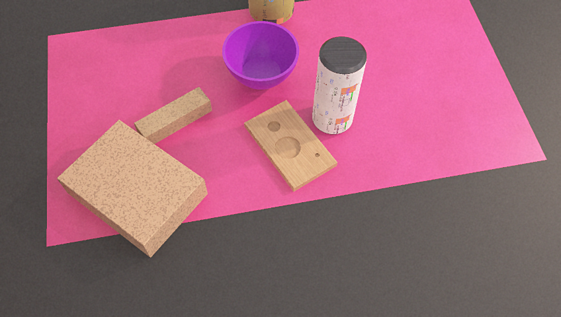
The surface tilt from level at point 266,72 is 0 deg.
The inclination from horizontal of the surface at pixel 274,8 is 90 deg.
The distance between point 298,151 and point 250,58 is 16 cm.
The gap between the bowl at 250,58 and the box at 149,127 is 4 cm.
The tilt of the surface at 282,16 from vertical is 0 deg.
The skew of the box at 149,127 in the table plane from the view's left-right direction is 36 deg.
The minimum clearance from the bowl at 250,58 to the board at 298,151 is 2 cm.
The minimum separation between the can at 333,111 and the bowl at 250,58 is 4 cm.
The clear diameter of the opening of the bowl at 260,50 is 9 cm.
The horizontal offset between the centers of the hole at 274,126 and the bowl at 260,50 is 9 cm.
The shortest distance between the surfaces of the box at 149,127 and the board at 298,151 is 5 cm.
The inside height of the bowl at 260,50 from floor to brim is 5 cm.
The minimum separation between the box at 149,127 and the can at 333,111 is 13 cm.
